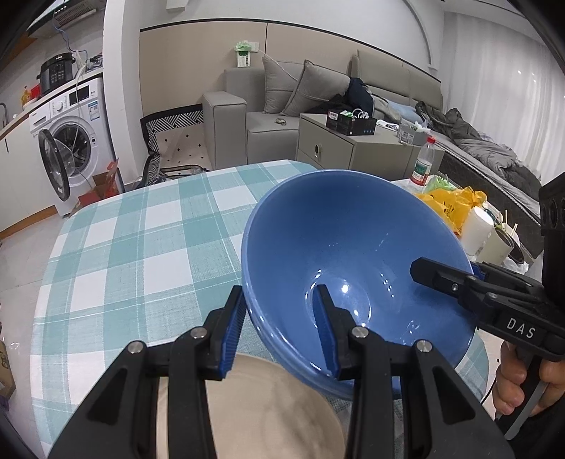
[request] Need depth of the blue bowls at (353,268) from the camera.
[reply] 0.194 m
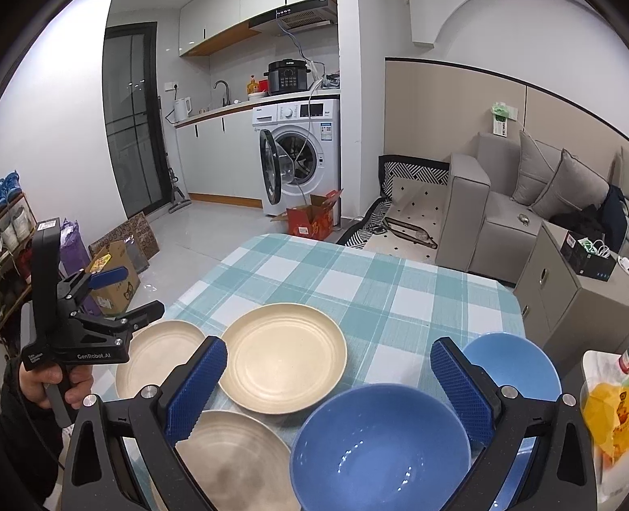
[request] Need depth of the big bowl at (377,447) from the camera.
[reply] 0.213 m
